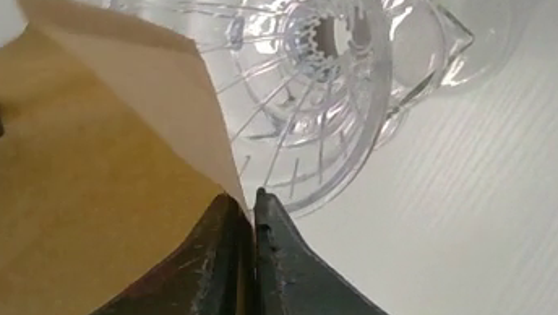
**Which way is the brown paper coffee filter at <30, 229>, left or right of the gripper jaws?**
Pretty sure it's left.

